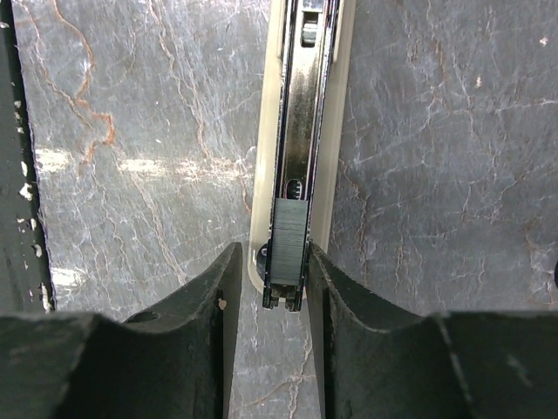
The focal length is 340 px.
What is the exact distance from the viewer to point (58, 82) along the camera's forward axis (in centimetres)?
15.2

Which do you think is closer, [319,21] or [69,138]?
[319,21]

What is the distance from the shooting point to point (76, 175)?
16.4cm

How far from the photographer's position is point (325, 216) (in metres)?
0.154

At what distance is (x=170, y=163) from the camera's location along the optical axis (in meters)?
0.158

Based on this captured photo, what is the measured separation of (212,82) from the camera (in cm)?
14.6

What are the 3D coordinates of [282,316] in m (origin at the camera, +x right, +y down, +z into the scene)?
(0.003, 0.055, 0.177)

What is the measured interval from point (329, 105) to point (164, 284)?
12.0cm

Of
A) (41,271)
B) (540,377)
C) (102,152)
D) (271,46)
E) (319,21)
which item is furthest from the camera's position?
(41,271)

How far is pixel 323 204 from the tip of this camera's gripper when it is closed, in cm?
3.1

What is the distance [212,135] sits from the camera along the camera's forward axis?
6.00 inches

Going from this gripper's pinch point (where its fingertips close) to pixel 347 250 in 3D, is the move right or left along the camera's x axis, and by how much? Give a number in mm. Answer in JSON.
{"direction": "right", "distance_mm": 36}

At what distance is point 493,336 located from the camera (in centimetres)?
3.3

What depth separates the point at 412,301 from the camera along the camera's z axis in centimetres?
16.8

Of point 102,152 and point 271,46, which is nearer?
point 271,46

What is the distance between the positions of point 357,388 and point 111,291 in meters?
0.158

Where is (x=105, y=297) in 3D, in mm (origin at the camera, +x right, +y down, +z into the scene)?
(-93, 47, 183)

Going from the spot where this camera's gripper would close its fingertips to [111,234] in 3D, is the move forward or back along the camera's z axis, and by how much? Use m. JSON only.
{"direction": "forward", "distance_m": 0.022}

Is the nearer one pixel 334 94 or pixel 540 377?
pixel 540 377

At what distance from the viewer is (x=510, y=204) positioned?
0.491 ft

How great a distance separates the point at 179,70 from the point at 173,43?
1.1 cm

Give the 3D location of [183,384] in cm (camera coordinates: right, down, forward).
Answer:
(-1.7, 3.1, 6.0)

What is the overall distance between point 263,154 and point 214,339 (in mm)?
87

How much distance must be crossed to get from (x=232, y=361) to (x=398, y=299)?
88mm

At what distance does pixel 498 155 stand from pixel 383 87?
0.189 feet

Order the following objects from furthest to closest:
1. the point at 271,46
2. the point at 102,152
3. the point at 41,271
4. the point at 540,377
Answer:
1. the point at 41,271
2. the point at 102,152
3. the point at 271,46
4. the point at 540,377

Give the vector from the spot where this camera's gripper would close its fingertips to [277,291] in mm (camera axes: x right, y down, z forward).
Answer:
(2, 16, -6)
